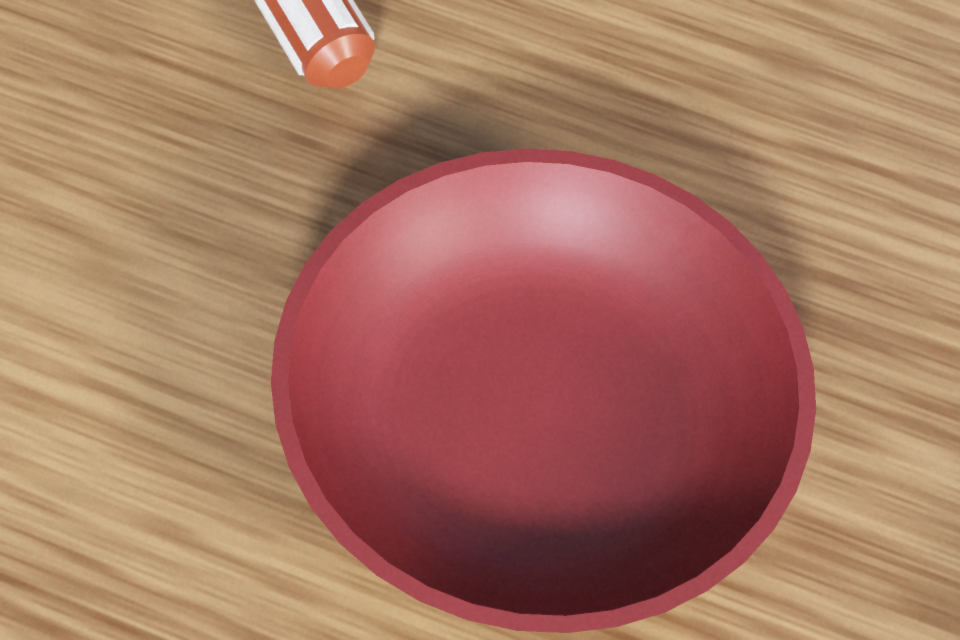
Input: I'd like the distance from the camera to the bowl seen at (543, 390). Roughly is fine.
Output: About 370 millimeters.
Input: Find the depth of the spot at (343, 523). Roughly is fine.
Output: About 338 millimeters.
Input: Guess how far the spot at (36, 306) is from the lens. Roughly is fine.
Output: About 378 millimeters.
Input: Please verify whether the lens is less than 490 millimeters from the spot at (771, 394). Write 1 for yes and 0 for no.
Output: 1
